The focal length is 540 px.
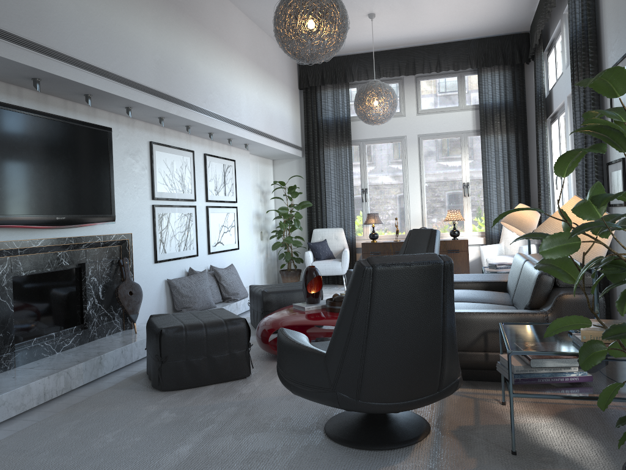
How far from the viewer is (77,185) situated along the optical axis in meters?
3.73

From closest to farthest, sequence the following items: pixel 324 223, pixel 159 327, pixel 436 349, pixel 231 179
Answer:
pixel 436 349 → pixel 159 327 → pixel 231 179 → pixel 324 223

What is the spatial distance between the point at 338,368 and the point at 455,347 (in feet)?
1.54

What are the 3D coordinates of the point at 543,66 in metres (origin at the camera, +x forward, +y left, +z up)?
(6.39, -2.72, 1.73)

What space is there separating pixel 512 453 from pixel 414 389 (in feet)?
1.51

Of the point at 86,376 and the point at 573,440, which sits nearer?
the point at 573,440

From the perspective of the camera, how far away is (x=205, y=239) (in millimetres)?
5787

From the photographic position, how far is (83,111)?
4004 millimetres

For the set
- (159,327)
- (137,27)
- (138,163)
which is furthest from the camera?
(138,163)

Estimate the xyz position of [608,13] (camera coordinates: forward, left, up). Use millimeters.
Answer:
(3844, -2098, 1414)

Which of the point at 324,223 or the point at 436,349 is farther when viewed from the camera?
the point at 324,223

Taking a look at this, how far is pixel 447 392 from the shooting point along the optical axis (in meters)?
2.19

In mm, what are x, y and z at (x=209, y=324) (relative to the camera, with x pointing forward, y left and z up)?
(3276, 627, -669)

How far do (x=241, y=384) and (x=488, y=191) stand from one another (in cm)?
509

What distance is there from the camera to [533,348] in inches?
86.0

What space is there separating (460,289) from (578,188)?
4.28 feet

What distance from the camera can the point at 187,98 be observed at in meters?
4.75

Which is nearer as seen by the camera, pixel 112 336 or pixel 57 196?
pixel 57 196

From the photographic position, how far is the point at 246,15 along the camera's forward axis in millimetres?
6154

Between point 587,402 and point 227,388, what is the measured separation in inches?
75.7

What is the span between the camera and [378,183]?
7.82 metres

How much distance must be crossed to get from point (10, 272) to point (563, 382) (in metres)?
3.05

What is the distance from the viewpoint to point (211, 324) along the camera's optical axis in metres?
3.28
